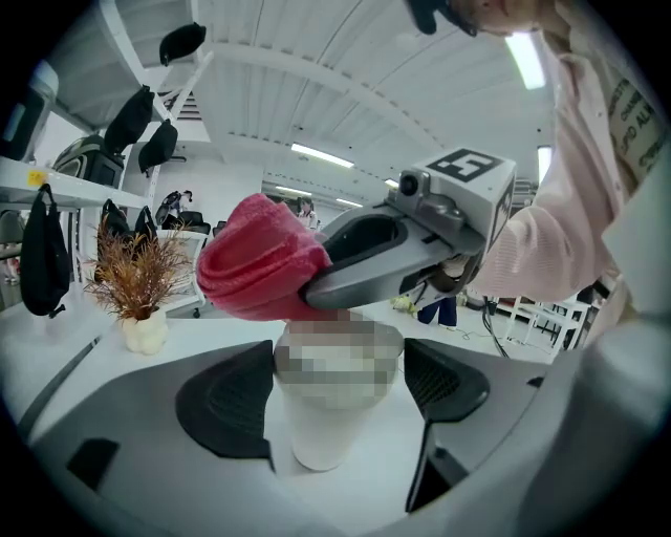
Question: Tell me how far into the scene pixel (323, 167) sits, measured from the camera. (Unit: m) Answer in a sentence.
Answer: The range from the camera to pixel (323, 167) is 3.733 metres.

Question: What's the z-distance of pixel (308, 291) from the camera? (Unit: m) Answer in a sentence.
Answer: The z-distance from the camera to pixel (308, 291) is 0.105 metres.

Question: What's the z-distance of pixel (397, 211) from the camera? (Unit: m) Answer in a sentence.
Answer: The range from the camera to pixel (397, 211) is 0.139 metres.

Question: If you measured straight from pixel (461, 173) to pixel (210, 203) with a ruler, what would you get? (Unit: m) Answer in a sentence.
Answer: The real-world distance between pixel (461, 173) and pixel (210, 203) is approximately 4.787 metres.

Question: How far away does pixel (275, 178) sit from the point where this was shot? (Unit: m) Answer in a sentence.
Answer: Pixel (275, 178) is at a depth of 4.448 metres.

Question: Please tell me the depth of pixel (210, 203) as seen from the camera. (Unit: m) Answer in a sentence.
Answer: Pixel (210, 203) appears at a camera distance of 3.197 metres.

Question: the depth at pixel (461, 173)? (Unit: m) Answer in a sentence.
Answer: The camera is separated from pixel (461, 173) by 0.109 metres.

